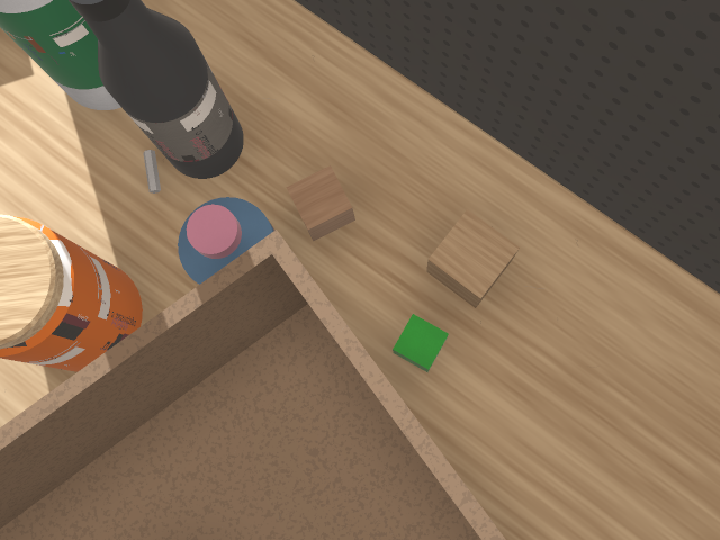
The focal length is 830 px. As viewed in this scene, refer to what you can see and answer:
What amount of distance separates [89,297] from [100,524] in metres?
0.18

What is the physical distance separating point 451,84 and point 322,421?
0.55m

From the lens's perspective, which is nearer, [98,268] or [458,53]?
[98,268]

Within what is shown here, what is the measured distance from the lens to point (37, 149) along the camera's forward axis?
2.091 ft

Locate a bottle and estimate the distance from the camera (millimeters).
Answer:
[164, 86], 479 millimeters

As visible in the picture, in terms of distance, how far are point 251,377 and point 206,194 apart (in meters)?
0.14

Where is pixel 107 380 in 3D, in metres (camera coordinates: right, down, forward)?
(-0.133, 0.058, 0.441)

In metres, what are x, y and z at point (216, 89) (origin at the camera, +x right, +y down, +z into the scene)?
(-0.093, -0.117, 0.540)

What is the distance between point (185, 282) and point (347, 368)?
0.442 feet

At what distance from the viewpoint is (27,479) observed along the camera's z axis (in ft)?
1.68

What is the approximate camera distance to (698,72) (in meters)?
0.65

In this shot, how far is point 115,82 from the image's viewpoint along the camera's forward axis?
477 mm

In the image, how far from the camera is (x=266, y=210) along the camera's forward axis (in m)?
0.62

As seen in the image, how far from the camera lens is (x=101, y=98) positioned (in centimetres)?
61.9

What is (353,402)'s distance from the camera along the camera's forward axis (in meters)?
0.58

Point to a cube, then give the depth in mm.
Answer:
[471, 258], 557 mm

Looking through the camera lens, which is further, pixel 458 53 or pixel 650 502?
pixel 458 53

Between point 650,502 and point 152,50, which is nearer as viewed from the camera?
point 152,50

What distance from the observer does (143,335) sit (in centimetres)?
43.2

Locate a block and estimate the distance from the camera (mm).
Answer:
[322,203], 580 mm
